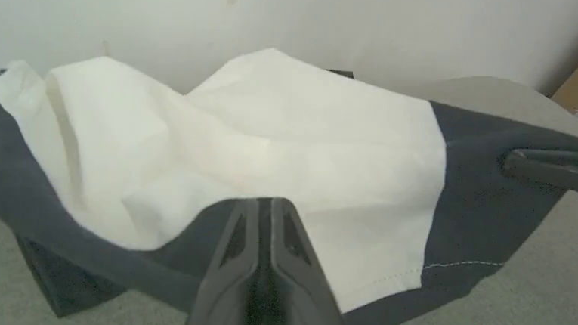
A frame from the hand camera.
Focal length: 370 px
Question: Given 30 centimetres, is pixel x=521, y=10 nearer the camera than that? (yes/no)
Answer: No

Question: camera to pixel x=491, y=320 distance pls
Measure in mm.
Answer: 218 millimetres

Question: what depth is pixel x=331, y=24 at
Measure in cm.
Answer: 45.8 centimetres

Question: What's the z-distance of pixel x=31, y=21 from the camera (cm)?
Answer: 29.1 centimetres

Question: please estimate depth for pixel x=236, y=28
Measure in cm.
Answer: 39.5 centimetres

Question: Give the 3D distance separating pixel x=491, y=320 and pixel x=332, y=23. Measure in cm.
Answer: 36.2 centimetres

